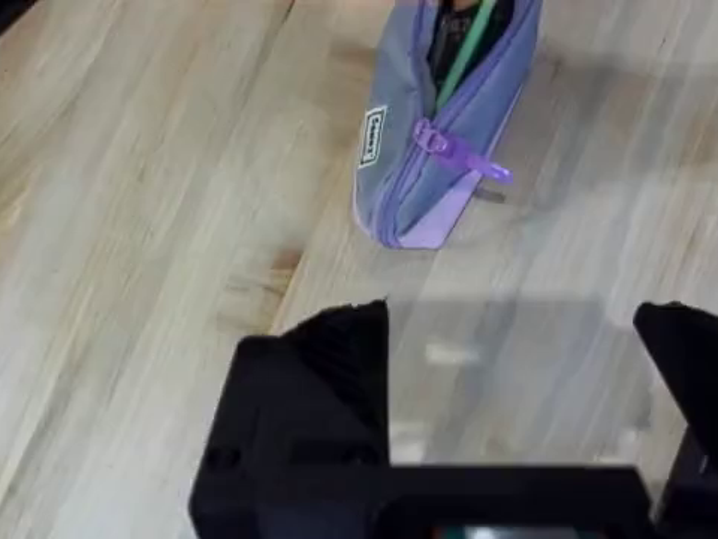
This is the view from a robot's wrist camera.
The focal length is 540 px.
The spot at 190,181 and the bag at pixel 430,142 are 0.21 m apart.
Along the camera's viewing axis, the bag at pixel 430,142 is 0.30 m out.
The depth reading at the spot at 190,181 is 0.43 m.
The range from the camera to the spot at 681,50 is 0.38 m.
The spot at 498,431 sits 0.37 m from the camera.
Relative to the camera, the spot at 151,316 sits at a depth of 0.42 m.
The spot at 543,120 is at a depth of 0.39 m.
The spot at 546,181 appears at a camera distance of 0.38 m.
